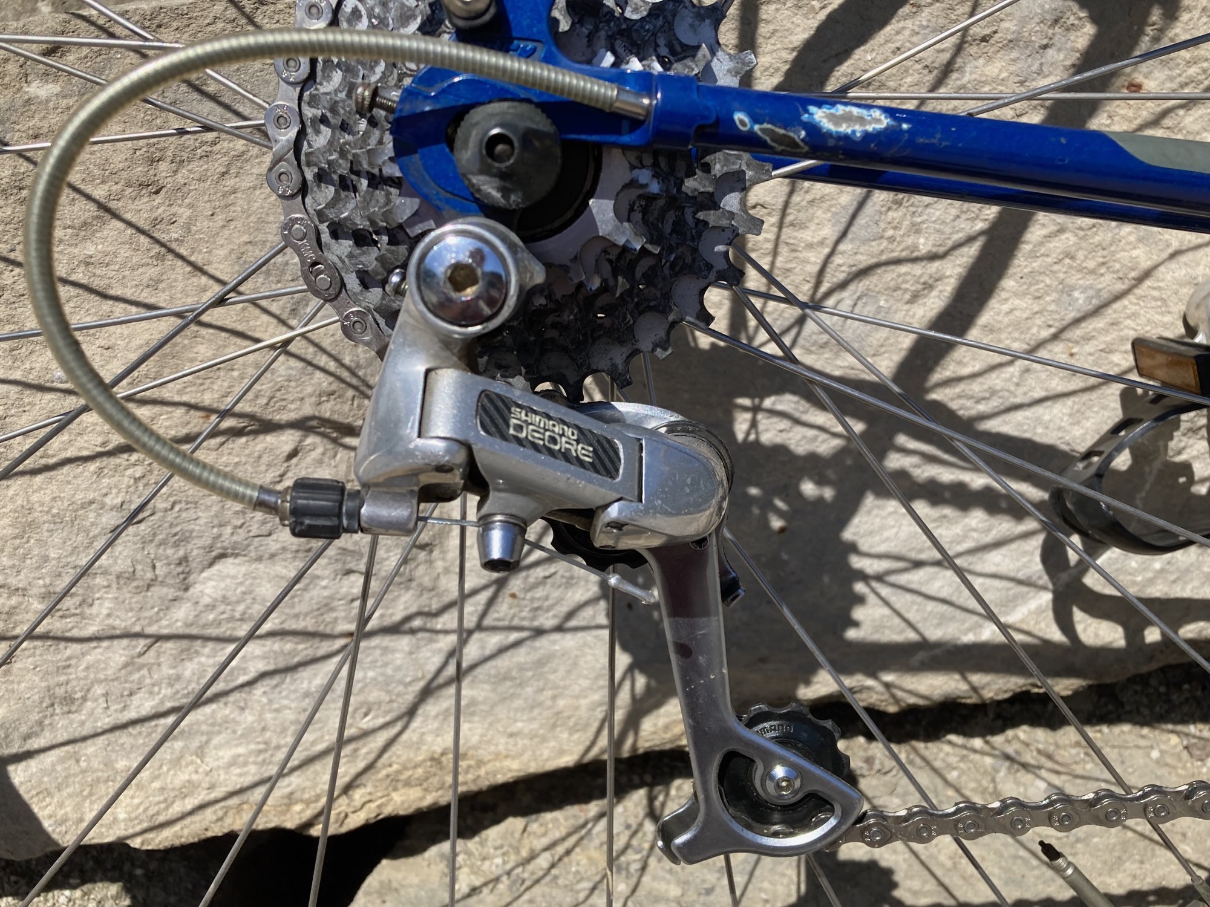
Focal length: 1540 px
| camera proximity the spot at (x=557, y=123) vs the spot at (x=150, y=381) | The spot at (x=557, y=123) |
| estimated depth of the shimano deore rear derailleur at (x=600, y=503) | 40.2 cm |
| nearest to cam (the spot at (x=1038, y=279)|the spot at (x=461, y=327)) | The spot at (x=461, y=327) |
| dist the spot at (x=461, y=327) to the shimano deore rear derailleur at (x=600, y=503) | 5.8 cm |
